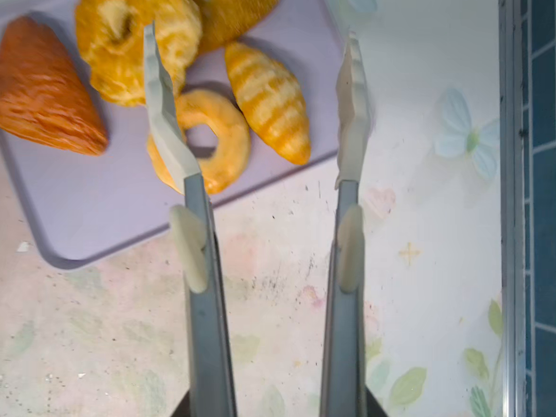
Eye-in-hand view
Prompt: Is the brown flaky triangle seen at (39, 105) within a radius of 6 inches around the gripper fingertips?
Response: no

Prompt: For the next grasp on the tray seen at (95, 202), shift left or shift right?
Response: Left, judging by the image.

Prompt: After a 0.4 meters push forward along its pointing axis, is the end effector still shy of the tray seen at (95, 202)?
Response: no

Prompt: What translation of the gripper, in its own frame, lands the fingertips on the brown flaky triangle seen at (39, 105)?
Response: Shift 8.5 inches to the left, 1.6 inches up and 10.0 inches forward.

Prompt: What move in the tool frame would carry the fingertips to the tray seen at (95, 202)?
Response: Using the gripper's own axes, the move from the fingertips to the tray seen at (95, 202) is 7.2 inches to the left, 2.0 inches down and 9.8 inches forward.

